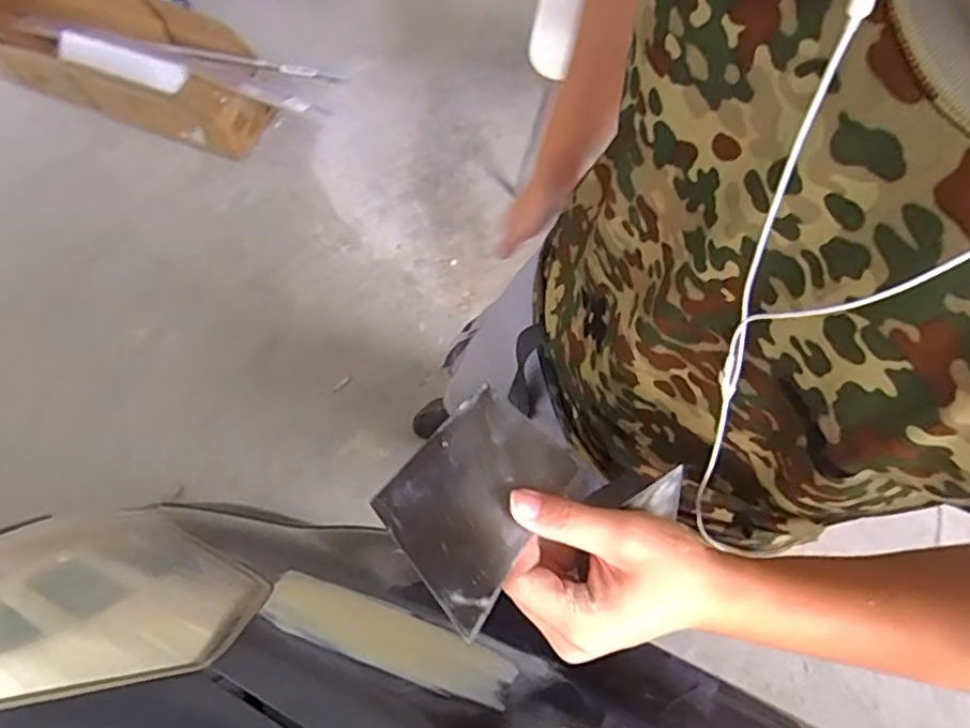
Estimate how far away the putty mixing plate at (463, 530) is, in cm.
33.4
